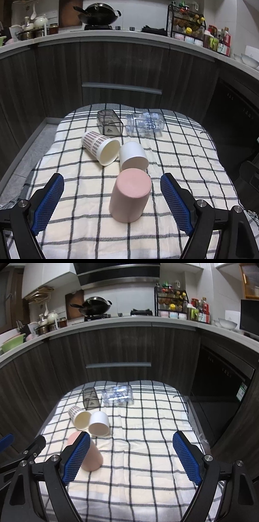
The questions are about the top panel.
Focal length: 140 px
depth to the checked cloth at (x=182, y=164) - 39.3 centimeters
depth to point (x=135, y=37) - 75.5 centimeters
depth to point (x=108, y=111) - 48.0 centimeters
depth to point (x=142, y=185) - 20.8 centimeters
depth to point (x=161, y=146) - 44.6 centimeters
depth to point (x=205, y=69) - 86.2 centimeters
